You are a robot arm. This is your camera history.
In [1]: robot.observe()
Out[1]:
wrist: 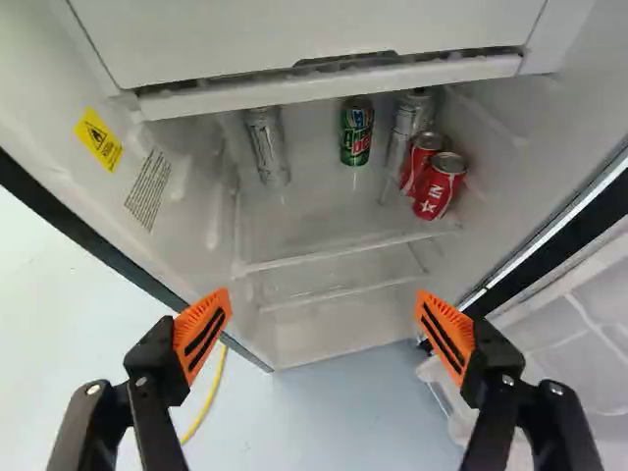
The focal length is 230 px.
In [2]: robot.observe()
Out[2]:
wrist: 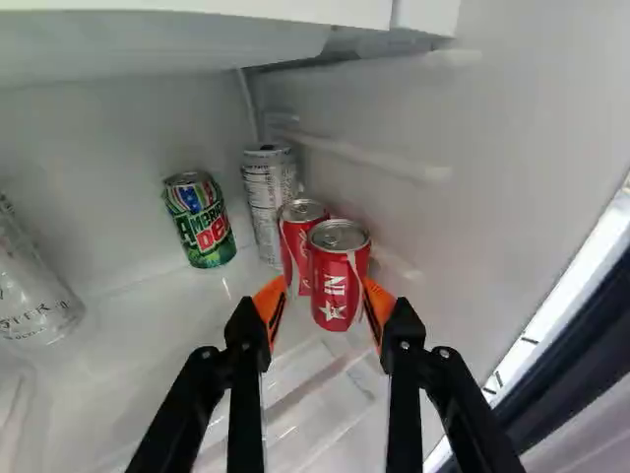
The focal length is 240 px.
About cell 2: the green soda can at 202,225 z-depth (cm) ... 28.7
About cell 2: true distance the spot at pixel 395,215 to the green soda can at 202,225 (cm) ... 22.9
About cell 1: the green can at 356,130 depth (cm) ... 44.9
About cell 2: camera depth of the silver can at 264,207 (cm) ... 27.1
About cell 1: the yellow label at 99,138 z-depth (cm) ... 14.8
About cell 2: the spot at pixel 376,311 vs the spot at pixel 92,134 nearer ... spot at pixel 376,311
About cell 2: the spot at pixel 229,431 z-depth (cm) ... 8.6
